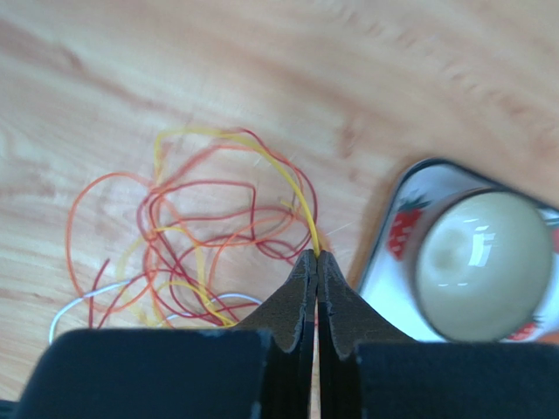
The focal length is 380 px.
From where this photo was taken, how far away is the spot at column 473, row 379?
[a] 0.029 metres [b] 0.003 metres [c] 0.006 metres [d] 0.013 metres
[a] 0.029 metres
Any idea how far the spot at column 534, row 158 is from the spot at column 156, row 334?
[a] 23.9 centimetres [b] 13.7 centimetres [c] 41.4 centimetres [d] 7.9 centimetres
[c] 41.4 centimetres
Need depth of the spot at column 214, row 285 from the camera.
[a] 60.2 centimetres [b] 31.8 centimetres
[b] 31.8 centimetres
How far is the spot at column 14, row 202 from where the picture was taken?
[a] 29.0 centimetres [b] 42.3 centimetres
[a] 29.0 centimetres
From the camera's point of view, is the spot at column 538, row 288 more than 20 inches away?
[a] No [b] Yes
[a] No
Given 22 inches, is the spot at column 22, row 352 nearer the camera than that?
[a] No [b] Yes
[b] Yes
